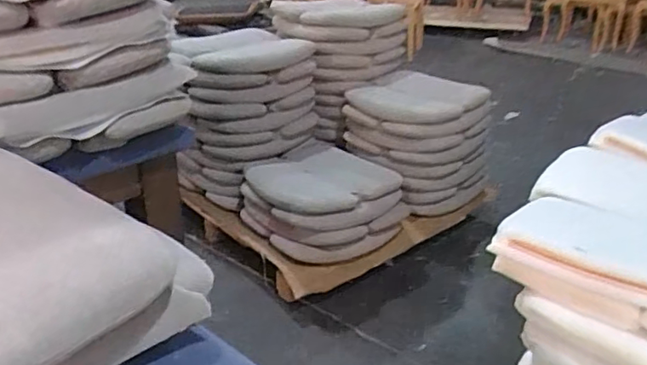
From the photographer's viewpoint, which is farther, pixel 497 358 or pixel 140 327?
pixel 497 358

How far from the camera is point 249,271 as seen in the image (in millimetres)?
1988

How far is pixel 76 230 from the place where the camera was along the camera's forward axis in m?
0.574

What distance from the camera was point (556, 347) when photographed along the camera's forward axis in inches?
31.40

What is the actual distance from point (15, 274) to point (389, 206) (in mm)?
1510

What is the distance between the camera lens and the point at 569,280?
30.35 inches

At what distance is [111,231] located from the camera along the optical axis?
57.1 centimetres

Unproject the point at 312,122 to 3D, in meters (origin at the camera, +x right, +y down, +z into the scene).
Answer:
(-0.041, -0.232, 2.247)

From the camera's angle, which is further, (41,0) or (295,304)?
(295,304)

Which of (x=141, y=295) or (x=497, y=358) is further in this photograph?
(x=497, y=358)

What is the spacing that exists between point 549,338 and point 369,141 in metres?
1.389

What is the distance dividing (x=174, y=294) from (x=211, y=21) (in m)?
2.469

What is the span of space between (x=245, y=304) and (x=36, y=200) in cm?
132.8

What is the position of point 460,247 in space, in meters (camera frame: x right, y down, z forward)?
(0.513, 0.243, 2.171)

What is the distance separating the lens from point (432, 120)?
1.998m

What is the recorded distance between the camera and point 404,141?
2.043 m

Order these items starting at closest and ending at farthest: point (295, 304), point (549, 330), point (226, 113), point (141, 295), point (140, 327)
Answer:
1. point (141, 295)
2. point (140, 327)
3. point (549, 330)
4. point (295, 304)
5. point (226, 113)

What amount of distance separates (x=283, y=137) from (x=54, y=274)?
167.3 centimetres

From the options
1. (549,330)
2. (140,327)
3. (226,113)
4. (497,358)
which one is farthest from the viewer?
(226,113)

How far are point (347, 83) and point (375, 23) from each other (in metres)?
0.247

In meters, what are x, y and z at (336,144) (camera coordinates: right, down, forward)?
(0.051, -0.147, 2.262)

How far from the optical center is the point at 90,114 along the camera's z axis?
35.63 inches

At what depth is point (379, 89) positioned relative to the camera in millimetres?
2172
